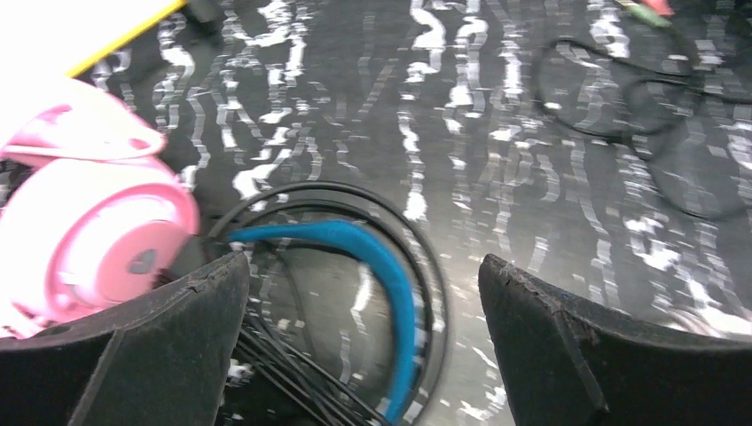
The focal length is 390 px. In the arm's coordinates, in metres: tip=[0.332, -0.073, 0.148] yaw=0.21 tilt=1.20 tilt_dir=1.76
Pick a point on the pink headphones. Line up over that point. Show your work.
Pink headphones: pixel (100, 216)
Going straight down, the gripper lands at: (355, 300)
Error right in the picture ≈ -0.133 m
Error up in the picture ≈ 0.031 m
Picture right, in the arm's axes = (cos(yaw), sin(yaw)) = (cos(0.21), sin(0.21)) = (0.978, 0.208)
Picture up, in the arm's axes = (-sin(yaw), cos(yaw)) = (-0.208, 0.978)
Move = error right × picture right + error up × picture up = -0.133 × (0.978, 0.208) + 0.031 × (-0.208, 0.978) = (-0.137, 0.003) m
Target = tip + move = (0.332, -0.073) + (-0.137, 0.003) = (0.195, -0.070) m
Length of the move = √((-0.137)² + 0.003²) = 0.137 m
Lined up to begin with (within 0.02 m)? 0.137 ≥ 0.02, so no
